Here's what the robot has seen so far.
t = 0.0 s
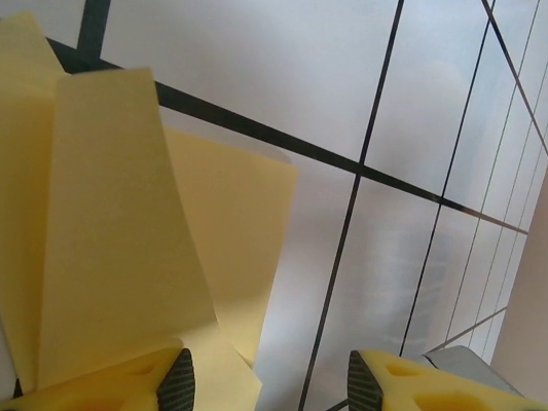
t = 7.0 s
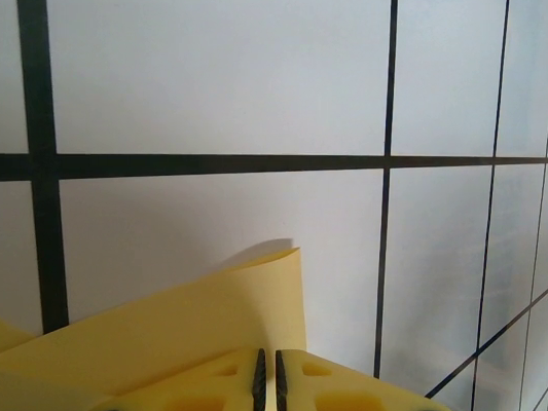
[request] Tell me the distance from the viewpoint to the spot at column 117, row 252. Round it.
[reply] 7 centimeters
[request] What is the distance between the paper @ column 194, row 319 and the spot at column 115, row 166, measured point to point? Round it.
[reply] 3 centimeters
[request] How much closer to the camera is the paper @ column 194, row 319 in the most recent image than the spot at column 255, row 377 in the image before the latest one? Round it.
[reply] 3 centimeters
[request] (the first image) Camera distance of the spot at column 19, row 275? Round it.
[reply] 6 centimeters
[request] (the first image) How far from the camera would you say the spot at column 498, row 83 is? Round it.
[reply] 26 centimeters
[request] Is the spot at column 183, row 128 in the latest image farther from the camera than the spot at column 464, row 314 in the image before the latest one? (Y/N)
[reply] N
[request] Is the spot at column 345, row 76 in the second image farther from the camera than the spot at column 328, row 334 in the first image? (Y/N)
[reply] N
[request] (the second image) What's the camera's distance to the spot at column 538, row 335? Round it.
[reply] 31 centimeters
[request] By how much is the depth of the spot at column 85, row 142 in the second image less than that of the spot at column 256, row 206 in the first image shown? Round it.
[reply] 4 centimeters
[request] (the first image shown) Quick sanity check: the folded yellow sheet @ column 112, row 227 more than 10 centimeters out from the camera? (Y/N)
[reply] N
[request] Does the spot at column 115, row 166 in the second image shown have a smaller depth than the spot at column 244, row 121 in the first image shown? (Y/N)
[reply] Y
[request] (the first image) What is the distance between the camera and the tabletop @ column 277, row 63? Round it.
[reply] 10 centimeters
